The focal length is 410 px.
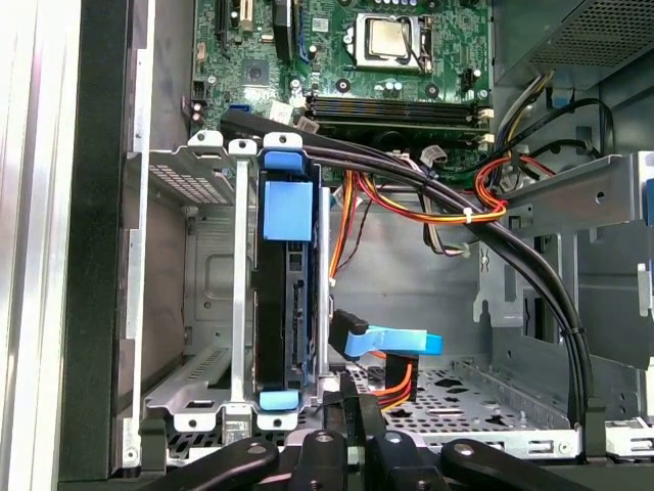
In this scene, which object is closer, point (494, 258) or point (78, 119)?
point (78, 119)

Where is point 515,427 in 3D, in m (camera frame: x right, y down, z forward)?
(0.096, 0.090, 0.205)

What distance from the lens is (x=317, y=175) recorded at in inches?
7.53

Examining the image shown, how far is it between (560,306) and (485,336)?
5.27 inches

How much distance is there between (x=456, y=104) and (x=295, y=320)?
0.797ft

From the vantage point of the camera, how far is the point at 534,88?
327 mm

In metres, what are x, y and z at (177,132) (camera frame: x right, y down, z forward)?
(-0.101, -0.080, 0.271)

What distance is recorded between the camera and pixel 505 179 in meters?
0.33

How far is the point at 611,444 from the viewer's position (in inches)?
6.92

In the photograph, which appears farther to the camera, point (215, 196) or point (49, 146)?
point (49, 146)

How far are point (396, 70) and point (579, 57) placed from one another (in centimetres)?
13.8

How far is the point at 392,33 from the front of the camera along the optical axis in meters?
0.33

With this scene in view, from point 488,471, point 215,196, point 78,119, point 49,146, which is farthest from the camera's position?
point 49,146

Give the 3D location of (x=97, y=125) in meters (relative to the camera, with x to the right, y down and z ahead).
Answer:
(-0.091, -0.049, 0.158)

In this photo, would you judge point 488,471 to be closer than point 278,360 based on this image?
Yes

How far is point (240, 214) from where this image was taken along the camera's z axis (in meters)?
0.18

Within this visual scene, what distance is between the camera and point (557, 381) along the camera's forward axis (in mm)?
247

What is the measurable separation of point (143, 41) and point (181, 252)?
0.17m

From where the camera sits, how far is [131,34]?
16.5cm

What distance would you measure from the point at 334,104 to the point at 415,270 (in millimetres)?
150

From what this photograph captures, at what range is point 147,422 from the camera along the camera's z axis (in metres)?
0.16

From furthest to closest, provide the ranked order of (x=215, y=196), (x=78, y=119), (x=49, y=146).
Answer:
(x=49, y=146), (x=215, y=196), (x=78, y=119)

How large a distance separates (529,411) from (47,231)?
36.6 centimetres
